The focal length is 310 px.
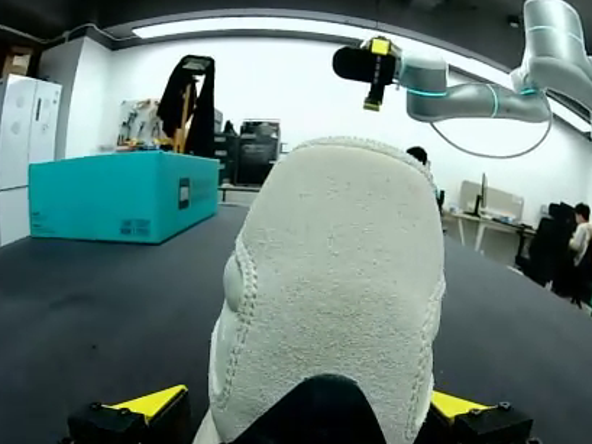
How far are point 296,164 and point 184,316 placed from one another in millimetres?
194

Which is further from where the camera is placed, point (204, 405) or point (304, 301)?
point (204, 405)

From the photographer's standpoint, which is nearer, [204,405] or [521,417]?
[521,417]

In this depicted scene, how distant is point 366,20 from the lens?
8.505 feet

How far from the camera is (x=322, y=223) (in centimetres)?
6.8

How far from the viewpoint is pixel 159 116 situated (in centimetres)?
220.2

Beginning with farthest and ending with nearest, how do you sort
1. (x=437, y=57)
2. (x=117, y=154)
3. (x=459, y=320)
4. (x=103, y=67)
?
(x=103, y=67) → (x=437, y=57) → (x=117, y=154) → (x=459, y=320)

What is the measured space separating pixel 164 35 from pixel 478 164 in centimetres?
389.5

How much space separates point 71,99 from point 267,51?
217.2cm

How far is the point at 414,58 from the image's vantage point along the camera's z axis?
0.575 meters

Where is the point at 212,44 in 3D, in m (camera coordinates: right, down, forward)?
(-0.938, -2.074, 2.984)

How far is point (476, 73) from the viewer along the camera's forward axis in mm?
2856

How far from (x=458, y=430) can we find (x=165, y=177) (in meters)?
0.467

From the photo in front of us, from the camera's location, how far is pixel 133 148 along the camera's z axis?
3083mm

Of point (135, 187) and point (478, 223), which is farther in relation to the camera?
point (478, 223)

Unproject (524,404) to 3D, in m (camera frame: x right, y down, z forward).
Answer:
(0.151, 0.110, 0.131)

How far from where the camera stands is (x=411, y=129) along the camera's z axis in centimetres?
310.1

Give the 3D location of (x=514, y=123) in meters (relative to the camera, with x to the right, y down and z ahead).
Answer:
(2.706, -1.390, 3.019)

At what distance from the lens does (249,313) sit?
0.066 meters

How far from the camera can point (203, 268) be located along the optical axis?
0.344 meters

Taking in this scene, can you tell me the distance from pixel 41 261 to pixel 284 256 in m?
0.423

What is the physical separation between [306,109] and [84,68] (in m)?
2.584

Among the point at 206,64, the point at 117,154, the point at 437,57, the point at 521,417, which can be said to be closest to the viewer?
the point at 521,417
